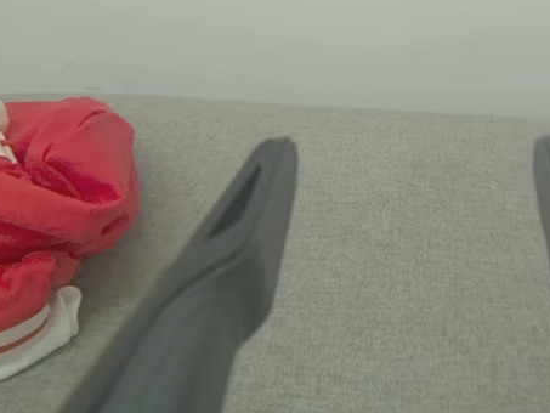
1. The surface at <165, 16> or the surface at <165, 305>, farther from camera?
Of the surface at <165, 16> and the surface at <165, 305>, the one with the larger depth is the surface at <165, 16>.
2. Estimate the distance that separates the surface at <165, 16> and the surface at <233, 310>.
The actual distance between the surface at <165, 16> and the surface at <233, 310> is close to 642 millimeters.
3. At what distance from the camera does the surface at <89, 73> appear?
Seen from the camera, the surface at <89, 73> lies at a depth of 741 millimeters.
4. please estimate depth for the surface at <458, 3>
The surface at <458, 3> has a depth from the camera of 586 millimeters.
